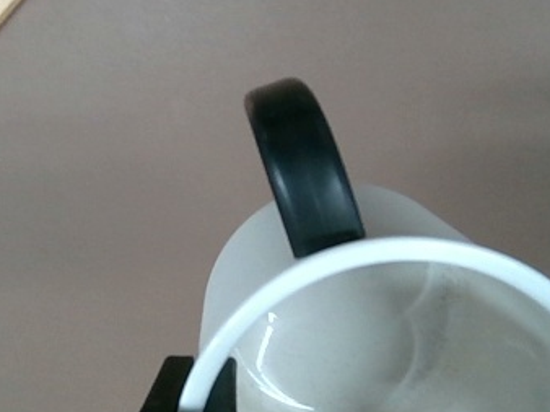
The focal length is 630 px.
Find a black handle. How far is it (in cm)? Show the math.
Pixel: (306, 176)
Edges: (267, 177), (337, 154)
Size in pixels = sqrt((337 - 267)^2 + (177 - 154)^2) = 74 px
True size: about 1.5 cm
Distance = focal length * true size / size in pixels = 630 * 1.5 / 74 = 12.8 cm
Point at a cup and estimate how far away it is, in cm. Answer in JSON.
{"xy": [394, 336], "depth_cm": 21.4}
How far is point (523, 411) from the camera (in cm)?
17.1
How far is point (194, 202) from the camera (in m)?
0.505
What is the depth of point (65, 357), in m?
0.562
